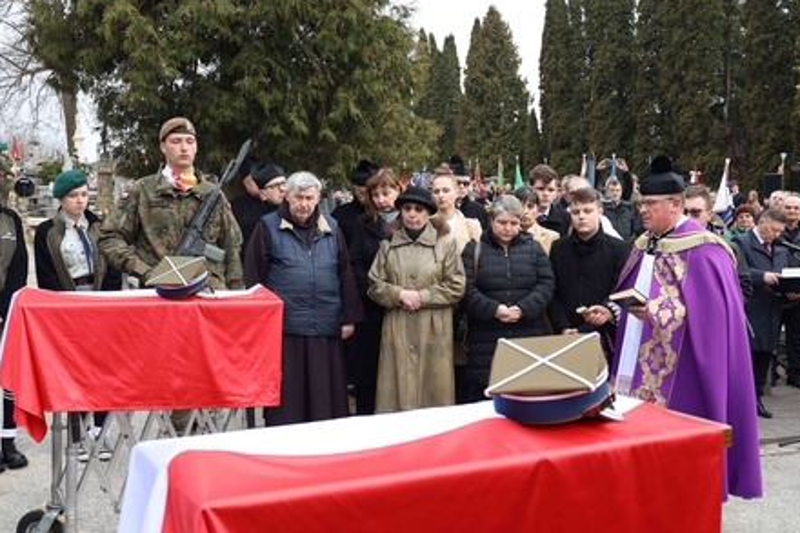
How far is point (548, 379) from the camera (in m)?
2.49
